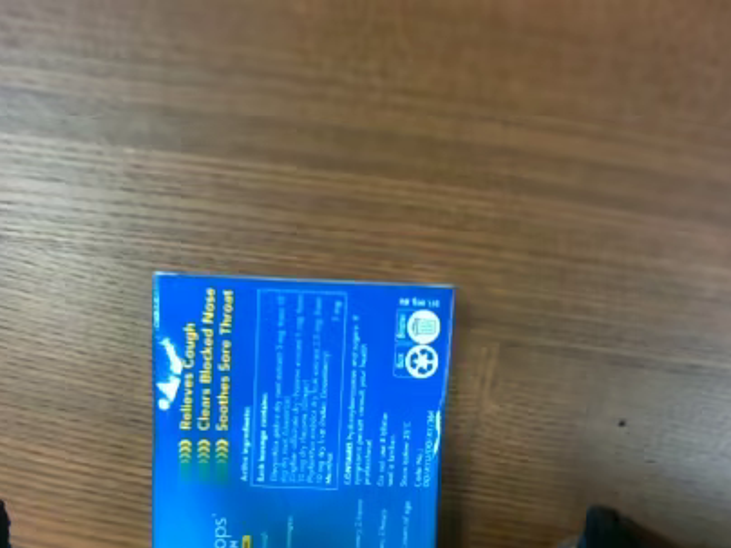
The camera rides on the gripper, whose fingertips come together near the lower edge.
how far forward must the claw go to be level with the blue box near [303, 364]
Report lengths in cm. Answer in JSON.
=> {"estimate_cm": 6.7}
